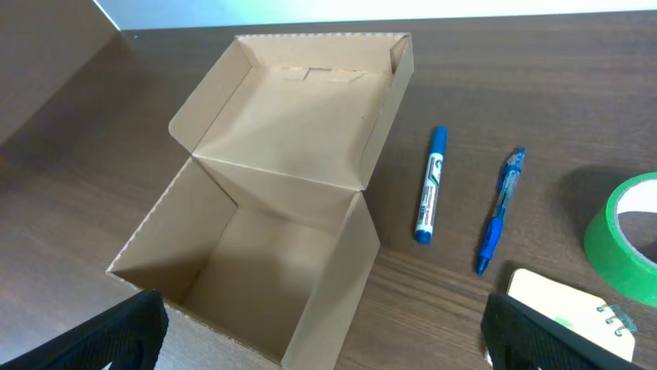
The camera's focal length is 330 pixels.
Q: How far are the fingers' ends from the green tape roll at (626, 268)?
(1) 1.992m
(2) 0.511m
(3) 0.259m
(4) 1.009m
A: (3) 0.259m
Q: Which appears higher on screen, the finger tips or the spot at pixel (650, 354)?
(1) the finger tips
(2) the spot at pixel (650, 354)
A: (1) the finger tips
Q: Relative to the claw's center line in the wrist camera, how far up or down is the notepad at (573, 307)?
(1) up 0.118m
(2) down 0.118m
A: (2) down 0.118m
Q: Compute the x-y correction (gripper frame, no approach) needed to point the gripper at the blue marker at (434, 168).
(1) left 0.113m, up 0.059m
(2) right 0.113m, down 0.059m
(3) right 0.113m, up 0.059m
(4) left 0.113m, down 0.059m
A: (2) right 0.113m, down 0.059m
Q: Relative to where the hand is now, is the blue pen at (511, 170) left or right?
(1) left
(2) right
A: (2) right
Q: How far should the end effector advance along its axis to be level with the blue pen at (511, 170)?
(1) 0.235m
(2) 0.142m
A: (1) 0.235m
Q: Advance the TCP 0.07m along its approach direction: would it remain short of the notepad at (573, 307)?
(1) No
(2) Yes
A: (2) Yes
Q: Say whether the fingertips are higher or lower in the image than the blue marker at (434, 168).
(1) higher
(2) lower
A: (2) lower
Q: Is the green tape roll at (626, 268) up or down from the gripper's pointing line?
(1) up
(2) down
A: (2) down
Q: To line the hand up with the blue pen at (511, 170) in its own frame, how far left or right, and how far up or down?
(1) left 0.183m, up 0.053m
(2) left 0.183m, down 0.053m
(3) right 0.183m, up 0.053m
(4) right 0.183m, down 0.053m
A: (4) right 0.183m, down 0.053m
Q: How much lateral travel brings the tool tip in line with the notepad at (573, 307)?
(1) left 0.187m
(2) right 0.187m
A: (2) right 0.187m
